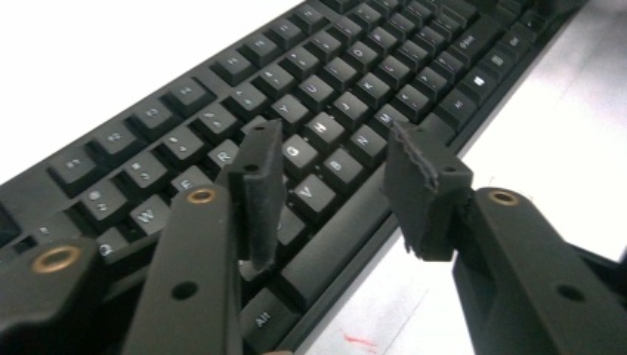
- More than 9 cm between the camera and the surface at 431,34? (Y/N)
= Y
